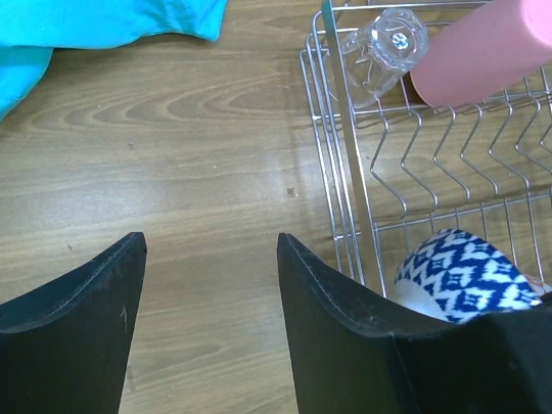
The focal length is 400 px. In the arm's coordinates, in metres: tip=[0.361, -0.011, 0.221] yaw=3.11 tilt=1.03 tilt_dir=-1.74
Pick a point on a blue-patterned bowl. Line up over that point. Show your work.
Blue-patterned bowl: pixel (457, 278)
Where the gripper would land: (167, 246)
Gap right in the picture ≈ 0.174 m
Gap up in the picture ≈ -0.022 m
Picture right, in the arm's axes = (cos(yaw), sin(yaw)) = (cos(3.11), sin(3.11)) = (-1.000, 0.032)
Picture up, in the arm's axes = (-sin(yaw), cos(yaw)) = (-0.032, -1.000)
Move = gap right × picture right + gap up × picture up = 0.174 × (-1.000, 0.032) + (-0.022) × (-0.032, -1.000) = (-0.173, 0.028) m
Goal = tip + move = (0.361, -0.011) + (-0.173, 0.028) = (0.188, 0.017) m
Length of the move = √((-0.173)² + 0.028²) = 0.175 m
Lined up already (within 0.02 m)? 0.175 ≥ 0.02, so no
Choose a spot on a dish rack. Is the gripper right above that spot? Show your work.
Dish rack: pixel (412, 171)
Where the gripper would land: (167, 246)
Gap right in the picture ≈ 0.245 m
Gap up in the picture ≈ 0.075 m
Picture right, in the arm's axes = (cos(yaw), sin(yaw)) = (cos(3.11), sin(3.11)) = (-1.000, 0.032)
Picture up, in the arm's axes = (-sin(yaw), cos(yaw)) = (-0.032, -1.000)
Move = gap right × picture right + gap up × picture up = 0.245 × (-1.000, 0.032) + 0.075 × (-0.032, -1.000) = (-0.247, -0.067) m
Goal = tip + move = (0.361, -0.011) + (-0.247, -0.067) = (0.114, -0.078) m
Length of the move = √((-0.247)² + (-0.067)²) = 0.256 m
Lined up (within 0.02 m)? 0.256 ≥ 0.02, so no
